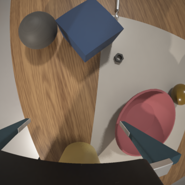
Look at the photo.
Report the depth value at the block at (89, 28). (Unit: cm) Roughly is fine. about 11 cm
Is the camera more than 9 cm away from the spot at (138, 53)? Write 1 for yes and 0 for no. 1
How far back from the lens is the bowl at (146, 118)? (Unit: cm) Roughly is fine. about 18 cm
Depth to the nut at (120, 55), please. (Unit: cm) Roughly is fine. about 17 cm
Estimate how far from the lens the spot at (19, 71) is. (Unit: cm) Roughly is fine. about 16 cm
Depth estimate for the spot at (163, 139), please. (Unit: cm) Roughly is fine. about 16 cm
